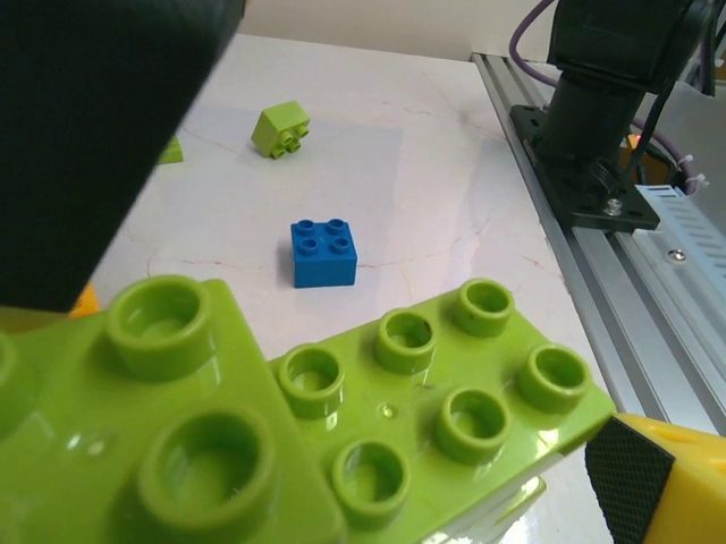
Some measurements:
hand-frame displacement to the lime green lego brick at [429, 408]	9mm right, then 23mm up, then 16mm back.
